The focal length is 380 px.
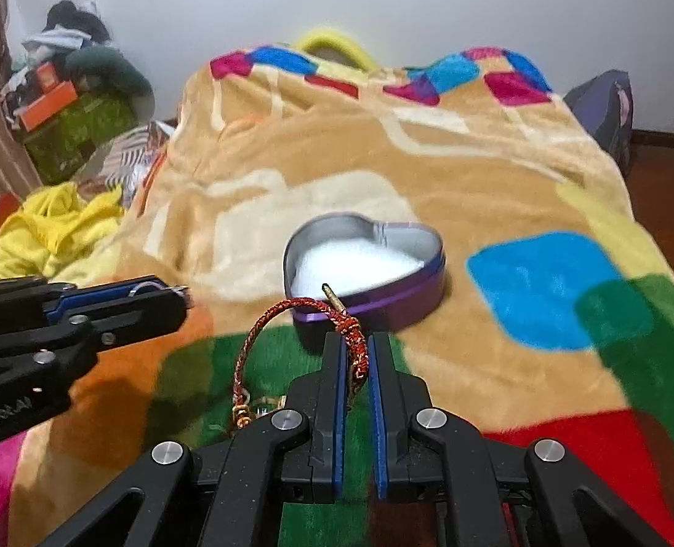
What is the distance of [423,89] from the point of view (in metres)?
0.687

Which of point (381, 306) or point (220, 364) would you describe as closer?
point (381, 306)

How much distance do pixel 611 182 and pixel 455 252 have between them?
35.0 cm

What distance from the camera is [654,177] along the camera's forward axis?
112.3 centimetres

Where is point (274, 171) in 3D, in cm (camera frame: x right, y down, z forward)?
(-6.3, -10.2, 36.9)

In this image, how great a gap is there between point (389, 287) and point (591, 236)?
16.7cm

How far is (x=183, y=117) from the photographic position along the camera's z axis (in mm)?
686

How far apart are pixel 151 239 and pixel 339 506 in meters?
0.288

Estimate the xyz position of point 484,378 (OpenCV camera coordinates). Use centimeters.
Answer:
(7.1, 5.2, 17.1)

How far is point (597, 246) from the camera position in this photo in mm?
226

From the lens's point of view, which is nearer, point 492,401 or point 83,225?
point 492,401

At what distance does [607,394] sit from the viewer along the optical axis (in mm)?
146

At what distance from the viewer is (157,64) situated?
1.454m

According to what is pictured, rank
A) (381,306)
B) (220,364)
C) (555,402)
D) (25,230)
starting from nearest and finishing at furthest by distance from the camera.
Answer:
(555,402)
(381,306)
(220,364)
(25,230)

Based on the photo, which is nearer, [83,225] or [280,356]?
[280,356]

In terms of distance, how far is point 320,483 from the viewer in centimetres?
6.8

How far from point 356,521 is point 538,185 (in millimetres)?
288

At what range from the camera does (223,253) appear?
0.308 m

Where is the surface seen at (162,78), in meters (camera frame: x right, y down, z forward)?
(-0.846, -0.918, 1.507)

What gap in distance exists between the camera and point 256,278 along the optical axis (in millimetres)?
276

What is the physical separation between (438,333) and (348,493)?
10.0 centimetres

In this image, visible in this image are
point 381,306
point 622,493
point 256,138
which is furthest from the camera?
point 256,138

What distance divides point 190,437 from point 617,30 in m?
1.765
